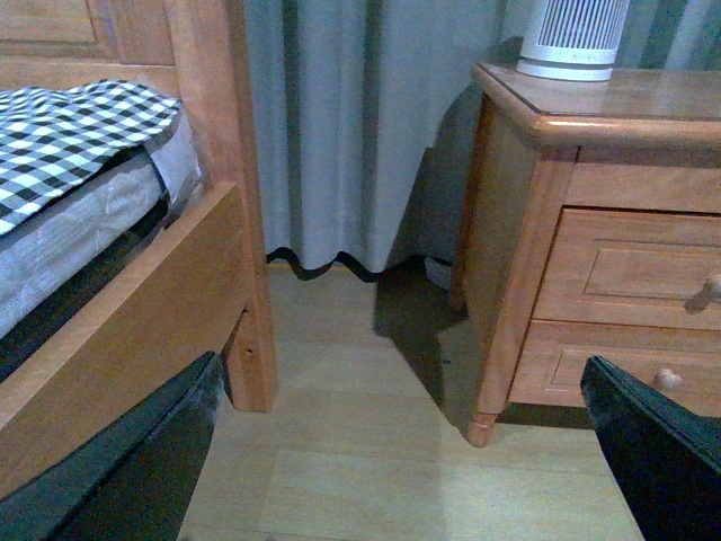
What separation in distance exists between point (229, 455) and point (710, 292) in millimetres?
641

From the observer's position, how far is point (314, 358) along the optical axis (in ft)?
2.74

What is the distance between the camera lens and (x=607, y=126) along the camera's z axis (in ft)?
1.31

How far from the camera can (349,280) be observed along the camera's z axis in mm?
1081

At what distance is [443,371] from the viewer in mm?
815

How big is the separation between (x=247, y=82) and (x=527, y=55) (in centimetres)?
39.9

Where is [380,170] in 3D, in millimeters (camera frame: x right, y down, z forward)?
(41, -216, 915)

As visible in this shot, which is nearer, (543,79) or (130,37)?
(130,37)

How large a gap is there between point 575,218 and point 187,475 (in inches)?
18.16

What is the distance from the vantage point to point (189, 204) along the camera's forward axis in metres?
0.46

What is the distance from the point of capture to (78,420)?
0.26 metres

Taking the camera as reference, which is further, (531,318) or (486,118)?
(486,118)

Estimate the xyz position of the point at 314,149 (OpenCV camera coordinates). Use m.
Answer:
(-0.090, -0.254, 0.896)

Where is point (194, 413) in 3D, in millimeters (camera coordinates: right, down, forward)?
(-32, 26, 86)

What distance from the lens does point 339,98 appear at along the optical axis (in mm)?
872

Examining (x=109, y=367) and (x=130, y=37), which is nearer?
(x=109, y=367)

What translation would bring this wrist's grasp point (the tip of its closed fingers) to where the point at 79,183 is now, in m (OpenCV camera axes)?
(-0.201, -0.086, 0.203)

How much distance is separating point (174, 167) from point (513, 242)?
13.96 inches

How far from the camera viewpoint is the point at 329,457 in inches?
25.85

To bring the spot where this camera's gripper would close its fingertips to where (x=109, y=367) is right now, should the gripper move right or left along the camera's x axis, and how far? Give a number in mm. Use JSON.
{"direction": "left", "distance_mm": 169}

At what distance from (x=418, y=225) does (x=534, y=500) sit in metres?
0.60

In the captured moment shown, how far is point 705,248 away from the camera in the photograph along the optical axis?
0.46 meters

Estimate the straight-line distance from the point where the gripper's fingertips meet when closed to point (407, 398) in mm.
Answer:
682

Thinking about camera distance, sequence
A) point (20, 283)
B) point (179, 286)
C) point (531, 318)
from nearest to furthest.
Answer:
point (20, 283) → point (179, 286) → point (531, 318)

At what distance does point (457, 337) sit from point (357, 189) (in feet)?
1.27

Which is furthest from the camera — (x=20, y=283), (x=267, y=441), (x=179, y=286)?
(x=267, y=441)

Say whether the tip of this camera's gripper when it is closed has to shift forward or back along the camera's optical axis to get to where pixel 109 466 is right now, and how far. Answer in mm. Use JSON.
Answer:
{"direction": "back", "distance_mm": 36}
